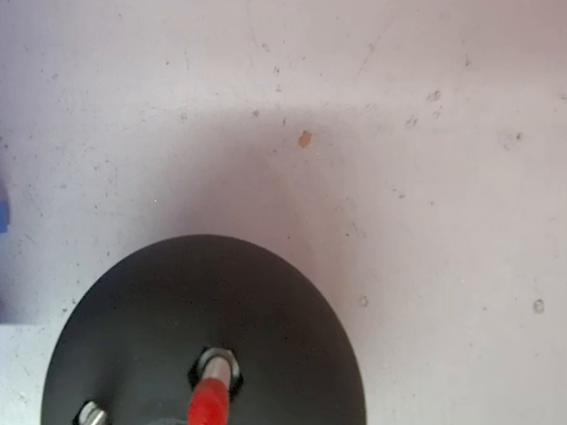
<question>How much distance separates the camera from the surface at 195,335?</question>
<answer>Approximately 171 mm</answer>
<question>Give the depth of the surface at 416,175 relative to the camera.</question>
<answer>Approximately 274 mm</answer>
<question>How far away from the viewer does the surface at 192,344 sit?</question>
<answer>Approximately 169 mm</answer>
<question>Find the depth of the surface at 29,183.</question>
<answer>Approximately 270 mm</answer>
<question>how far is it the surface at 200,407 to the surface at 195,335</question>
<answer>Approximately 30 mm</answer>
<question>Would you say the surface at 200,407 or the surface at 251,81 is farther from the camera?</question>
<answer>The surface at 251,81</answer>
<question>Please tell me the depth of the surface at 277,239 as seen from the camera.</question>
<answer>Approximately 274 mm</answer>
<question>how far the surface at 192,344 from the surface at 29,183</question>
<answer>Approximately 153 mm</answer>
